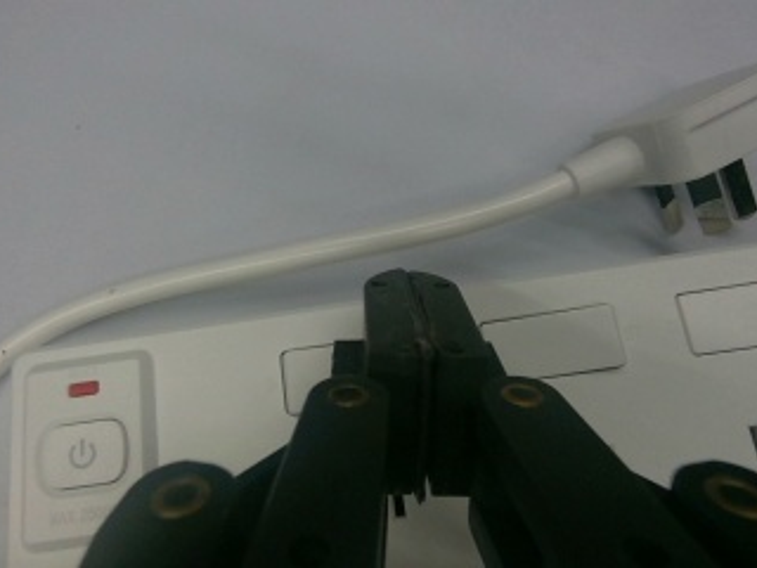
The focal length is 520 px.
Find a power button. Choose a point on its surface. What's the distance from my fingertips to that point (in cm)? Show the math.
Where the fingertips would meet: at (401, 313), depth ≈ 11.2 cm
Power button: at (83, 453), depth ≈ 10.8 cm
Ahead = object depth - fingertip depth = 10.8 - 11.2 = -0.4 cm
Right of the fingertips ≈ -6.8 cm
Down from the fingertips ≈ 3.0 cm
Straight-line distance = √(ahead² + right² + down²) = √((-0.4)² + (-6.8)² + 3.0²) = 7.4 cm
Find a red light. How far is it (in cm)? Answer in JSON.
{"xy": [81, 389], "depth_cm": 11.1}
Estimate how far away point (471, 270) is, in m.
0.14
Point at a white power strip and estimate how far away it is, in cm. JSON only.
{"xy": [699, 349], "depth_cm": 10.8}
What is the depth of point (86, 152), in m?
0.15
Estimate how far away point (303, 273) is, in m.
0.14
